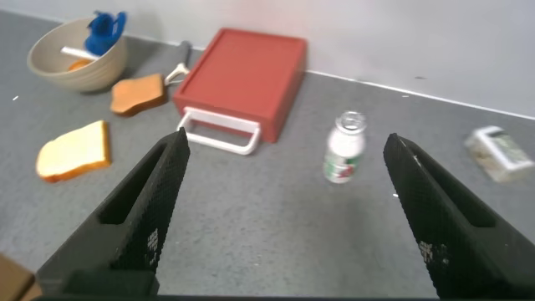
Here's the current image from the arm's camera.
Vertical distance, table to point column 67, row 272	356 millimetres
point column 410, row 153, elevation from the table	329 millimetres
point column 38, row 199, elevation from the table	0 millimetres
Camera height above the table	421 millimetres
